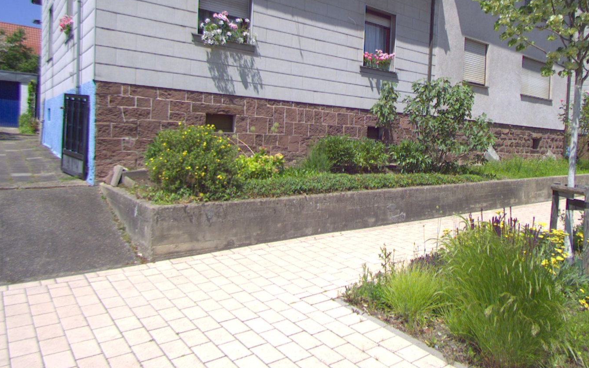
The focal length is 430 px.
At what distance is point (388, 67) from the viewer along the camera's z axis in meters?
10.3

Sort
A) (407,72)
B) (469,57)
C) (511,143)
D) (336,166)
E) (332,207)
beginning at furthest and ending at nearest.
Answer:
(511,143), (469,57), (407,72), (336,166), (332,207)

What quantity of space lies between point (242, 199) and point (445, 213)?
413cm

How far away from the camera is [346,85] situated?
9661mm

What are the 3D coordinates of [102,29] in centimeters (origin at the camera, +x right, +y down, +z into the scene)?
(-296, -230, 688)

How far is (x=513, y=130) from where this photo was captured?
13825 mm

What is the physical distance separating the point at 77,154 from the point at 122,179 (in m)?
1.29

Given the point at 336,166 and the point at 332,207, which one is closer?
the point at 332,207

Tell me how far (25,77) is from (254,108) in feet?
60.4

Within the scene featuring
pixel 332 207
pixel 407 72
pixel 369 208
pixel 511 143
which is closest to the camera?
pixel 332 207

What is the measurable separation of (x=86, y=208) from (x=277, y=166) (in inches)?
125

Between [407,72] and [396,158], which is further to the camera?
[407,72]

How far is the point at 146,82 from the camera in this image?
7325mm

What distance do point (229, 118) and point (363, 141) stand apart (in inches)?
109

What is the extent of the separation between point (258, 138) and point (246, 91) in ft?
2.96

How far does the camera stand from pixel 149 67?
24.0 feet

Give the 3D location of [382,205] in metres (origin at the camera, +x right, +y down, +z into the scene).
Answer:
(1.42, 0.33, 6.86)

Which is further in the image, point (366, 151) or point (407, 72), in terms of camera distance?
point (407, 72)

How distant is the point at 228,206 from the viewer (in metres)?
5.39

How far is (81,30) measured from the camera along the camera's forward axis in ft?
25.7

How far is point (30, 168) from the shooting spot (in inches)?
321

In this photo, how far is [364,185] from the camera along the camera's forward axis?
6.80 meters

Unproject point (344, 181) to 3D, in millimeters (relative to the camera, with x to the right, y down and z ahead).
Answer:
(769, -41, 6592)
